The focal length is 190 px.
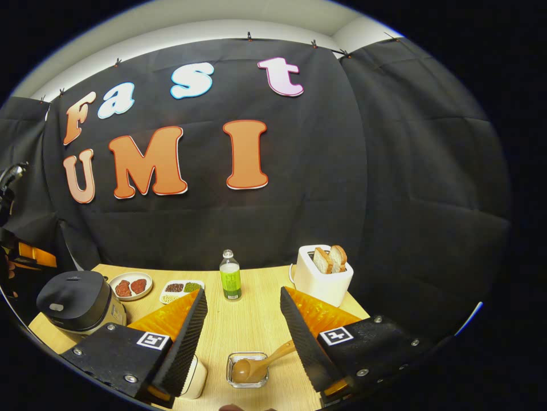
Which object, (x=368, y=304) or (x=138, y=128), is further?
(x=368, y=304)

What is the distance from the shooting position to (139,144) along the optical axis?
0.573 m

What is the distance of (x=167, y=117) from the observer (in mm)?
575

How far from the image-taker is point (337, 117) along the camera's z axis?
735 mm

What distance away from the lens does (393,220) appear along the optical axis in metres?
0.674

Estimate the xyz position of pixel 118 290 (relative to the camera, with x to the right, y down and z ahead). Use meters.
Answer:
(-0.574, 0.380, 0.430)

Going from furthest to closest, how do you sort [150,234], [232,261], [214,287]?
[150,234] > [214,287] > [232,261]

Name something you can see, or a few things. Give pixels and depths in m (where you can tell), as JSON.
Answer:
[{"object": "wooden table", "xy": [248, 325], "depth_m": 0.408}, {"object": "green bottle", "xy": [231, 279], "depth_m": 0.497}, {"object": "rice cooker", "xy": [80, 299]}, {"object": "pale container", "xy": [197, 377]}, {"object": "wooden spoon", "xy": [260, 362]}, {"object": "wire chopstick holder", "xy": [247, 381]}]

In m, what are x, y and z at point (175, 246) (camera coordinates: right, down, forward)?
(-0.435, 0.215, 0.717)

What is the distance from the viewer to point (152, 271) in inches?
26.00

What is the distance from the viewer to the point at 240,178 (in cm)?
70.9

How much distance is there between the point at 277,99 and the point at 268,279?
0.850 metres

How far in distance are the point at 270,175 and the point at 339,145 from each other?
0.366m

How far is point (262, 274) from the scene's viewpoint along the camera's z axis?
70.0cm

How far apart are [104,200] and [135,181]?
0.240 meters

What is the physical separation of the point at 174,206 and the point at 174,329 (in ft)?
2.333

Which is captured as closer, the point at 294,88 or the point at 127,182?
the point at 127,182

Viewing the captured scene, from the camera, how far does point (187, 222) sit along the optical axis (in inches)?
27.72
